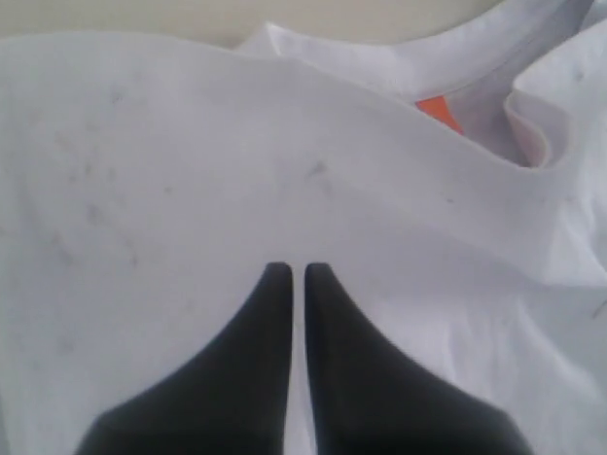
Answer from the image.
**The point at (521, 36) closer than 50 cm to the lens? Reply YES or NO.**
YES

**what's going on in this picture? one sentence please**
a dark two-fingered gripper is over a rumpled piece of white fabric, with a small orange patch showing near the top right.

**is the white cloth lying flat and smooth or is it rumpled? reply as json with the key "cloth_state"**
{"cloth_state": "rumpled"}

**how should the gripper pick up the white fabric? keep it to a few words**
pinch a raised fold gently

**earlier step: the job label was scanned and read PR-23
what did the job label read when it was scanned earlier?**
PR-23

